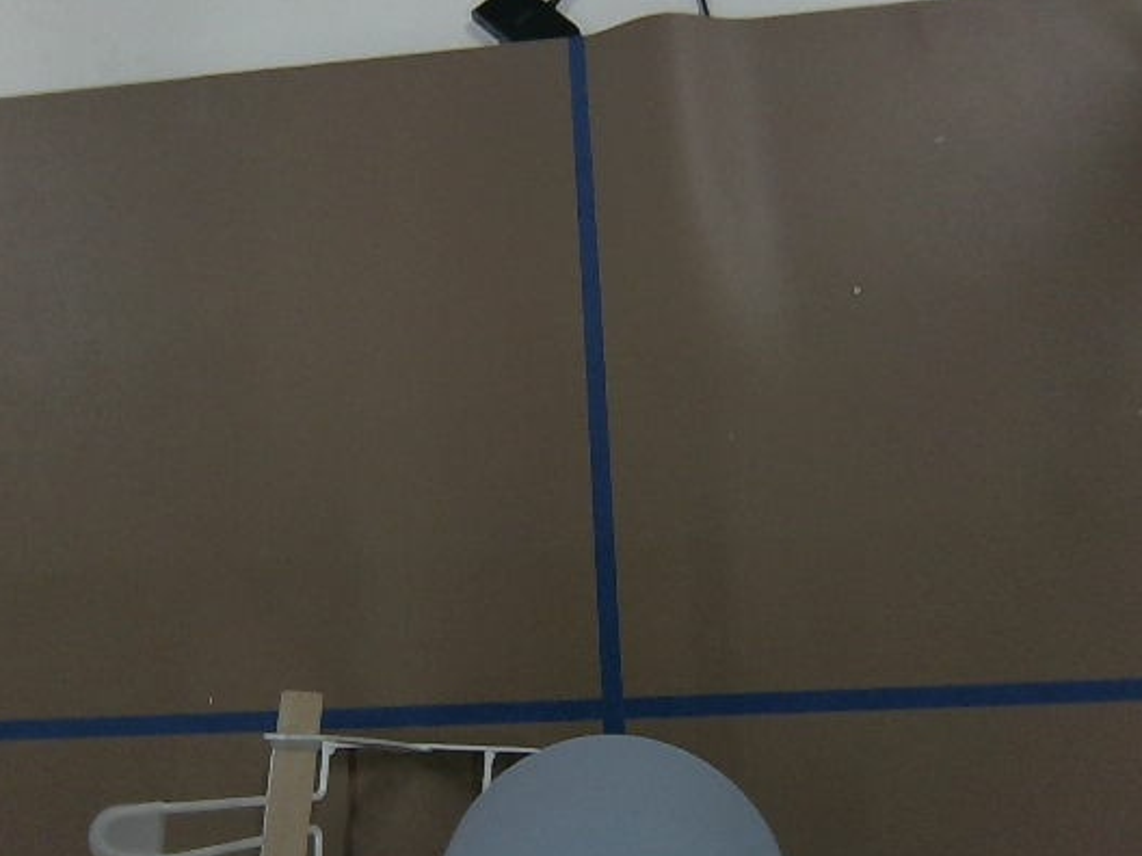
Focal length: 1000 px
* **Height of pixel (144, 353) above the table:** 0 centimetres.
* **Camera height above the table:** 50 centimetres.
